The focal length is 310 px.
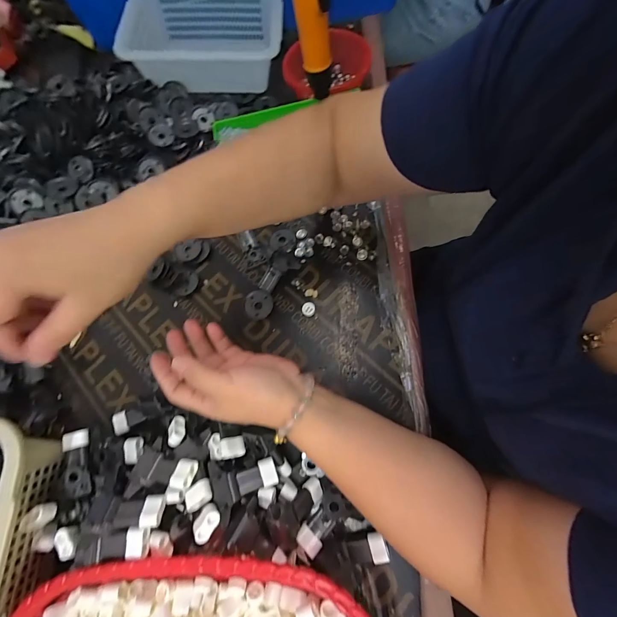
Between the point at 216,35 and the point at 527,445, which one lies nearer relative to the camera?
the point at 527,445

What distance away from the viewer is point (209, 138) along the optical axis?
0.516 metres

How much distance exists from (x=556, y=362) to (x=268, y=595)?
308 millimetres

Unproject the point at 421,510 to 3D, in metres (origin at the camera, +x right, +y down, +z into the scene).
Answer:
(0.099, 0.178, 0.276)

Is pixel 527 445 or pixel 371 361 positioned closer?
pixel 527 445

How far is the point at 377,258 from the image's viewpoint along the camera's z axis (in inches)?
17.41

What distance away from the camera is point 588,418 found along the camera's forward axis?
19.0 cm

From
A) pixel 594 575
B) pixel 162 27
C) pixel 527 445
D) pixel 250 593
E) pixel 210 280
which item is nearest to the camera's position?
pixel 594 575

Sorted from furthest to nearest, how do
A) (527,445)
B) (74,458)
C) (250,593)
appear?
(74,458)
(250,593)
(527,445)

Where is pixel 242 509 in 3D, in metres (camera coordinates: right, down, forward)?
(-0.064, 0.197, 0.308)

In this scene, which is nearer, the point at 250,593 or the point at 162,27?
the point at 250,593

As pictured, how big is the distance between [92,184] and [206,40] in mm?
371

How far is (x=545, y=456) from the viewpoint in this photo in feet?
0.778

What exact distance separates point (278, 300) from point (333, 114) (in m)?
0.235

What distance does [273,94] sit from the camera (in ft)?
1.828

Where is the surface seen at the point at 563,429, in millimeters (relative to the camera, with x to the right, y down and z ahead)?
(168, 79, 207)

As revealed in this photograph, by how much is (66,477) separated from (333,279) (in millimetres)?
384

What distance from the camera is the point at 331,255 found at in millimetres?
458

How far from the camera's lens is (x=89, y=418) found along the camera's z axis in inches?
17.45

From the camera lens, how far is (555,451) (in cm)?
22.4

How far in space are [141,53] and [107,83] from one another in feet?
0.250

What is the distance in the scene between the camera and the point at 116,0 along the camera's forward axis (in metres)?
0.575

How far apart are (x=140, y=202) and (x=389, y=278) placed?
30.7 centimetres
